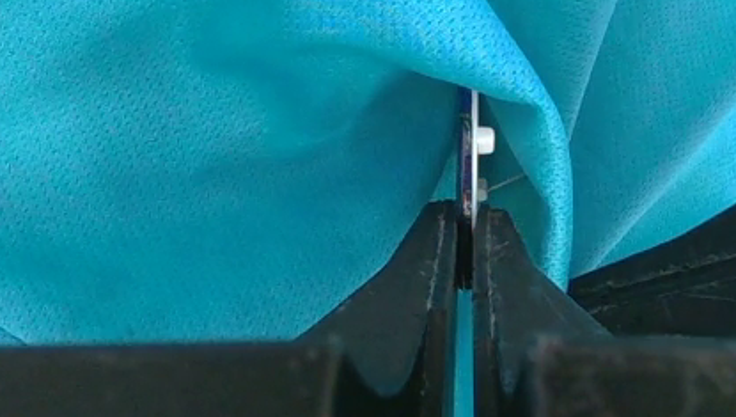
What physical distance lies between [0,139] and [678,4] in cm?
15.2

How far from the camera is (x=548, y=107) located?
135mm

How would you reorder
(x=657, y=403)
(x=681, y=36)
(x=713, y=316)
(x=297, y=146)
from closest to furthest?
1. (x=657, y=403)
2. (x=713, y=316)
3. (x=297, y=146)
4. (x=681, y=36)

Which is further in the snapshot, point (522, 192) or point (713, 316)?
point (522, 192)

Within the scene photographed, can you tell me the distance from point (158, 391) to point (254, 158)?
115 mm

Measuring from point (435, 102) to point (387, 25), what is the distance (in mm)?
28

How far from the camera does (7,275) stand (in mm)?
140

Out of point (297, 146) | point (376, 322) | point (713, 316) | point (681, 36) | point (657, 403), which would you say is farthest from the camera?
point (681, 36)

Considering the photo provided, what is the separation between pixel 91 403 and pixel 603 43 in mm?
165

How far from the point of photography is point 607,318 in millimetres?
142

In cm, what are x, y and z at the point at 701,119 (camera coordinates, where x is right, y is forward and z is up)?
(8.2, 17.9, 2.2)

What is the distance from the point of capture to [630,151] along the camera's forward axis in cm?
17.8

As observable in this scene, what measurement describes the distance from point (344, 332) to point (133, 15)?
7.7cm

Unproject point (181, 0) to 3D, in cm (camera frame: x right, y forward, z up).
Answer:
(-3.2, 13.6, 3.6)

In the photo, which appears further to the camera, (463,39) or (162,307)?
(162,307)

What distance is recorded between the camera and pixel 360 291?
0.332 feet

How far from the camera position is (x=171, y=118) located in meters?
0.143

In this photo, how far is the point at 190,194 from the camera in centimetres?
14.9

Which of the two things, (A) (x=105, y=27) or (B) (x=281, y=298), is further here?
(B) (x=281, y=298)

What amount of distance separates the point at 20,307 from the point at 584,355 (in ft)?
0.412

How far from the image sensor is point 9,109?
13.4 centimetres

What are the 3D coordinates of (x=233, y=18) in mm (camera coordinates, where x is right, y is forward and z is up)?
(-23, 136, 34)

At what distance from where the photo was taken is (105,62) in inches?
5.40
